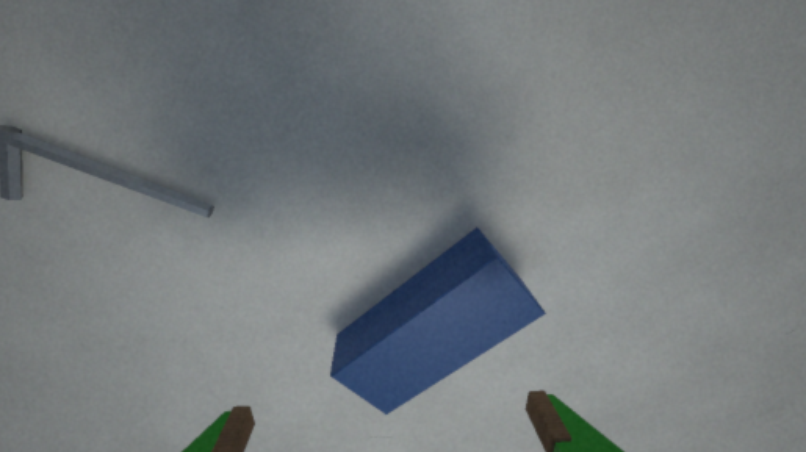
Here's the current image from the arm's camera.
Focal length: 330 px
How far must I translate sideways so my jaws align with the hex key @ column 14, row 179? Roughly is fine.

left: 15 centimetres

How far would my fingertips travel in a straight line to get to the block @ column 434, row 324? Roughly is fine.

about 5 centimetres

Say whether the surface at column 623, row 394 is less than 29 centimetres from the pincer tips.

yes

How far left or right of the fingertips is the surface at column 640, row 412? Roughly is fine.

right: 18 centimetres

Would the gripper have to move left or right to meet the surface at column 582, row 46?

right

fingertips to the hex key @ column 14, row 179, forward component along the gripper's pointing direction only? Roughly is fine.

about 7 centimetres

